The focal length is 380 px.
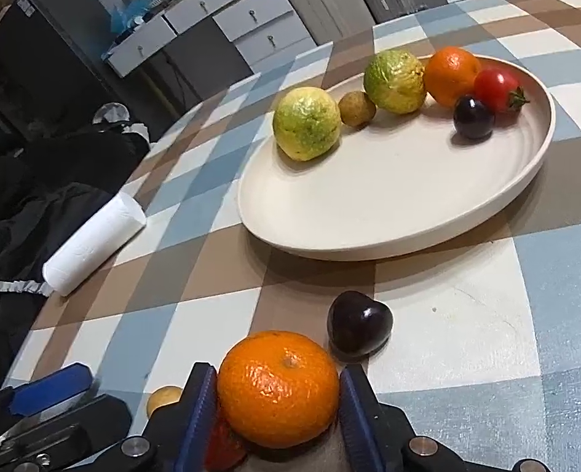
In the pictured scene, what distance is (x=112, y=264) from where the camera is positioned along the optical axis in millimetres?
345

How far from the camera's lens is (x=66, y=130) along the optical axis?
6.813 feet

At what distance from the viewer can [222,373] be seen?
0.115 meters

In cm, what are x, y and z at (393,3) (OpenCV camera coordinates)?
(45.4, -104.1, 140.4)

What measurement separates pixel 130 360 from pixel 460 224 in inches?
8.22

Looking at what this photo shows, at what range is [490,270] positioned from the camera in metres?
0.141

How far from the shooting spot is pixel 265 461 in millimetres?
130

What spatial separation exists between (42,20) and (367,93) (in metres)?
2.221

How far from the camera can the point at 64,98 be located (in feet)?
6.247

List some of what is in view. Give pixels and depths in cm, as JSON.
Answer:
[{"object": "dark plum", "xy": [359, 329], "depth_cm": 13.4}, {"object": "orange mandarin", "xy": [278, 388], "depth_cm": 10.5}, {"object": "cream plate", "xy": [383, 252], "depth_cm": 15.1}]

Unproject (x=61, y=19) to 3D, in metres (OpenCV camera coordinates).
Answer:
(-1.264, -1.288, 1.596)

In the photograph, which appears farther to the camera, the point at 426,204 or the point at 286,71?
the point at 286,71

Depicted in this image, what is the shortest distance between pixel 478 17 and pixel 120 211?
45.9 cm

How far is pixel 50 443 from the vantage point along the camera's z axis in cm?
9.5

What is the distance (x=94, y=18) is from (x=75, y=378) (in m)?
2.446

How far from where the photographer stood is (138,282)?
290 millimetres

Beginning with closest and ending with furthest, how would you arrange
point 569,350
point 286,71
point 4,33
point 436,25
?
point 569,350, point 436,25, point 286,71, point 4,33

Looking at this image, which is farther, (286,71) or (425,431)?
(286,71)
